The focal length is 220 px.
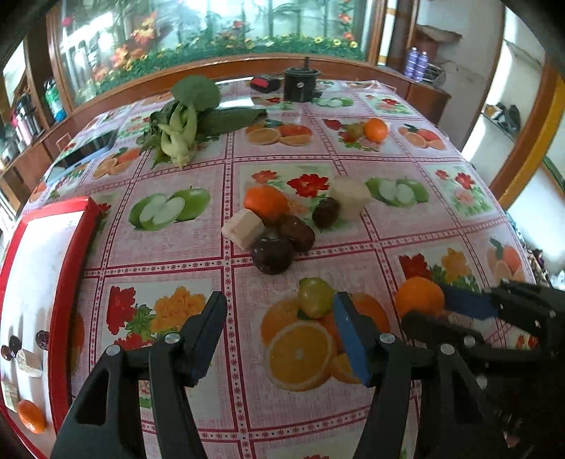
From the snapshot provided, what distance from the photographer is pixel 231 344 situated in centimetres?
12.6

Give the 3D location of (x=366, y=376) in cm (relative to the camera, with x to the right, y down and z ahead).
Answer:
(3.1, 4.9, 6.3)

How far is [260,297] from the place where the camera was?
0.475ft

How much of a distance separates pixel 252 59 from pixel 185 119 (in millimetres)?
927

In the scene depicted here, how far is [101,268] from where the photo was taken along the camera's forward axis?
0.148 metres

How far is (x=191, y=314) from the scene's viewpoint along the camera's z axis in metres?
0.135

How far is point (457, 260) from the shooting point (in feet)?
0.534

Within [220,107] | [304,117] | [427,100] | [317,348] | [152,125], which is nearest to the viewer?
[317,348]

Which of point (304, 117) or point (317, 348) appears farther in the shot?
point (304, 117)

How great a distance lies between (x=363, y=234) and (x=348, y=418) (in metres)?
0.144

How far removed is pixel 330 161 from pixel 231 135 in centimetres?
13.1

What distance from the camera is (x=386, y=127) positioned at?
9.87 inches

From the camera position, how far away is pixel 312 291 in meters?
0.136

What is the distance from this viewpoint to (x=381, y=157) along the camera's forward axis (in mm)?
248

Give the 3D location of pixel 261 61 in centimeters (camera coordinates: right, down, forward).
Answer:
(-9.3, -88.5, 81.7)

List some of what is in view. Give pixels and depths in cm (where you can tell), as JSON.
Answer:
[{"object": "pale chunk", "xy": [350, 196], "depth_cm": 16.1}, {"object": "red-rimmed white tray", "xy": [67, 282]}, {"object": "small green fruit", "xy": [315, 297], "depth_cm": 13.4}, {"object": "pale block", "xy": [244, 228], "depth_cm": 14.7}, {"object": "black cylinder", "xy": [302, 84], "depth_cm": 31.0}]

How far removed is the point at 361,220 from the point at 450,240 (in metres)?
0.105

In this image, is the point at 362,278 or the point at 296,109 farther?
the point at 296,109
